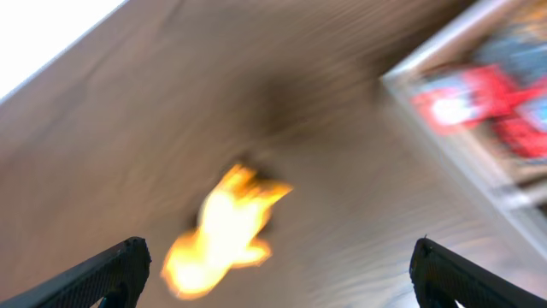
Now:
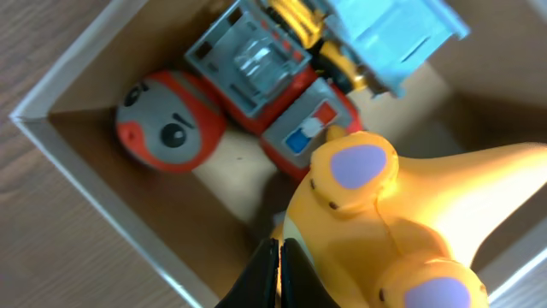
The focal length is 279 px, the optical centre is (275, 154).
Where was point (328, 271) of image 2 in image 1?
out of view
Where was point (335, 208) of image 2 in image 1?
out of view
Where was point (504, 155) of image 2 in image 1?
out of view
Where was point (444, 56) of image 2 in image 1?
out of view
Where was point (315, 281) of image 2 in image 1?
on the gripper
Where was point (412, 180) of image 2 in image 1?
out of view
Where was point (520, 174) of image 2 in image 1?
out of view
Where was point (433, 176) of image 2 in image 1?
out of view
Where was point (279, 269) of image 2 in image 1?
on the gripper
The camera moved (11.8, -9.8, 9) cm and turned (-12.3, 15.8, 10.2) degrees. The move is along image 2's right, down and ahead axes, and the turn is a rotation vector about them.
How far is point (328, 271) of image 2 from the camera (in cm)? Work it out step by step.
Same point in image 1: out of view, so can't triangulate
Depth ≈ 8.5 cm
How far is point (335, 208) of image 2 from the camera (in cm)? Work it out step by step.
Same point in image 1: out of view, so can't triangulate
Depth ≈ 8.6 cm
